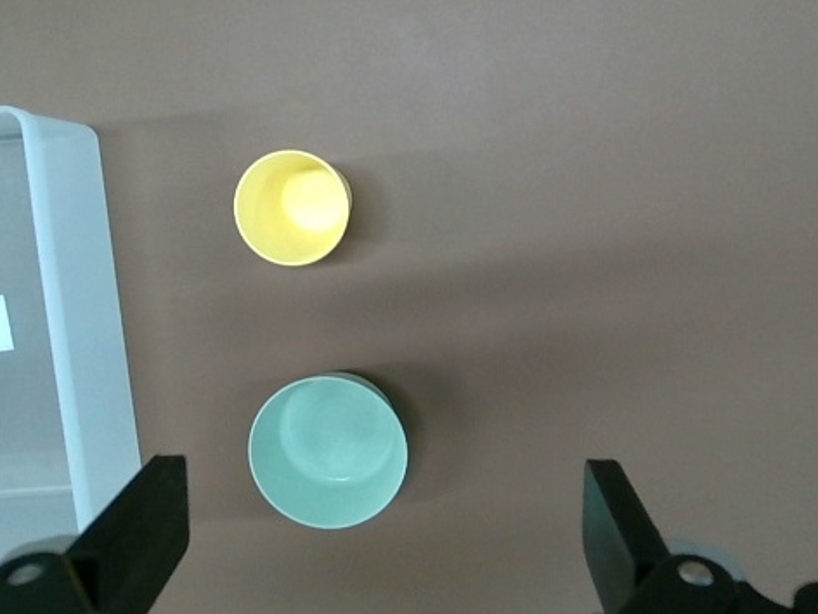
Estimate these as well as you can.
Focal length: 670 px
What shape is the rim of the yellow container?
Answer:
Round, like a circle
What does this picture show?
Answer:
A yellow cup and a mint-green cup or bowl sit on a plain brownish-grey surface, with part of a pale blue bin at the left and two black gripper fingers at the bottom.
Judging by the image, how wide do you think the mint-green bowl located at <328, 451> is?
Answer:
Roughly 11.9 centimetres
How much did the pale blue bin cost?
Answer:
The photo can't tell us its price.
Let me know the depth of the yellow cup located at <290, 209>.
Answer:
Roughly 52.3 centimetres
